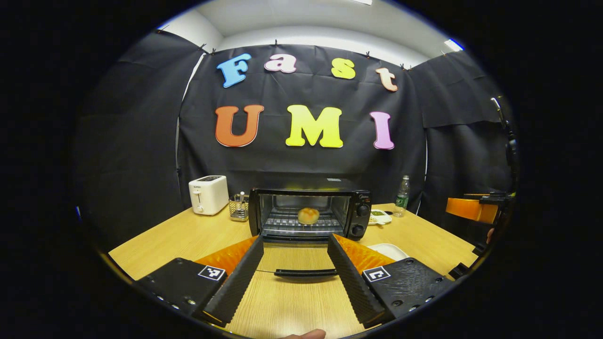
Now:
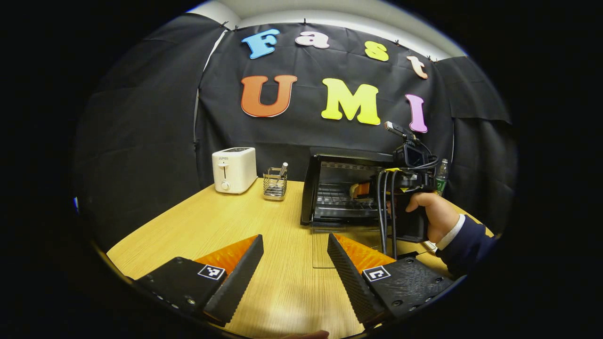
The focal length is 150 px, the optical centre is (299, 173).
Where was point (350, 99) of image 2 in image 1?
[313, 125]
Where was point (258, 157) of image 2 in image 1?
[231, 184]
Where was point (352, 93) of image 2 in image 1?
[315, 118]
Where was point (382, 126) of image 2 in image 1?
[345, 148]
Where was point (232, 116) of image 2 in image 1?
[208, 145]
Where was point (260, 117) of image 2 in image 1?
[231, 146]
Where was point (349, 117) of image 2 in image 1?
[312, 143]
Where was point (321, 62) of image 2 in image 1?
[287, 88]
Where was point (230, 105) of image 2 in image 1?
[206, 134]
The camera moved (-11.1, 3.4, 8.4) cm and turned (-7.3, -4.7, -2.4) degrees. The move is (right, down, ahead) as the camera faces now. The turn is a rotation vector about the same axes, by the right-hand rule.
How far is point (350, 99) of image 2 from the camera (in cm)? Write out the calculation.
Same point in image 1: (313, 125)
Lens distortion: too large to triangulate
Estimated depth ≈ 67.8 cm
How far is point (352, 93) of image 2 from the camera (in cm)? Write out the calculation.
Same point in image 1: (315, 118)
Lens distortion: too large to triangulate
Estimated depth ≈ 67.4 cm
